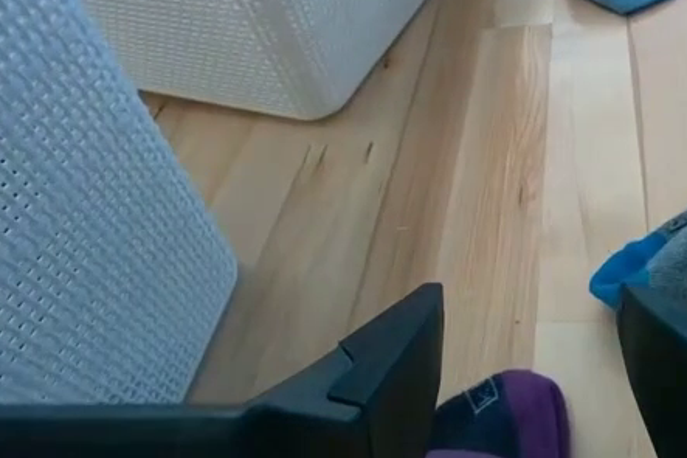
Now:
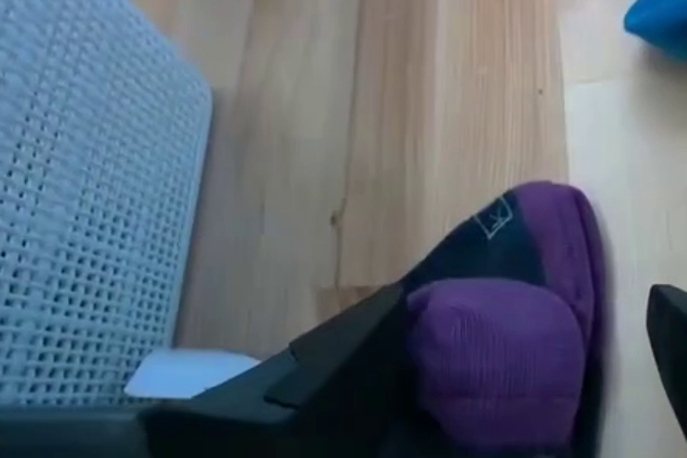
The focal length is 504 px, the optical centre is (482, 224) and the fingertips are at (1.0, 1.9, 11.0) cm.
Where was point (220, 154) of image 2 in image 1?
[232, 322]
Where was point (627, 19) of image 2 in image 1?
[592, 283]
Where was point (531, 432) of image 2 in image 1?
out of view
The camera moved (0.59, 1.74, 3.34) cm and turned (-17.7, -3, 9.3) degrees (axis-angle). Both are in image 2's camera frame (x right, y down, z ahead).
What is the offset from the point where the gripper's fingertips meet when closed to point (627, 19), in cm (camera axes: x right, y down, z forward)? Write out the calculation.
Same point in image 1: (592, 283)
Lens distortion: small
Corrected for the turn = (592, 283) rotated by (17.7, 3, -9.3) degrees = (618, 105)
Shift in y = 105 − 19 = 86 px
Pixels from centre = 105 − 224 = -119 px
Depth = (focal length × move down − pixels from centre × move ahead) ÷ shift = (504 × 1.74 − (-119) × 3.34) ÷ 86 = (876.96 − (-397.46)) ÷ 86 = 1274.42 ÷ 86 = 14.8 cm
Right of the camera = (x − centre x) × depth ÷ focal length = (627 − 482) × 14.8 ÷ 504 = 4.3 cm
Down from the camera = (y − centre y) × depth ÷ focal length = (19 − 224) × 14.8 ÷ 504 = -6.0 cm
From the fingertips = (right, down, depth) − fingertips = (4.3, -6.0, 14.8) − (1.0, 1.9, 11.0) = (3.3, -7.9, 3.8) cm
Between the fingers? no
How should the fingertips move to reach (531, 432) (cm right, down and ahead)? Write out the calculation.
Same point in image 1: out of view, so can't triangulate
Estimated depth ≈ 10.6 cm
Right of the camera = (x − centre x) × depth ÷ focal length = (531 − 482) × 10.6 ÷ 504 = 1.0 cm
Down from the camera = (y − centre y) × depth ÷ focal length = (432 − 224) × 10.6 ÷ 504 = 4.4 cm
From the fingertips = (right, down, depth) − fingertips = (1.0, 4.4, 10.6) − (1.0, 1.9, 11.0) = (0.0, 2.5, -0.4) cm
Between the fingers? no
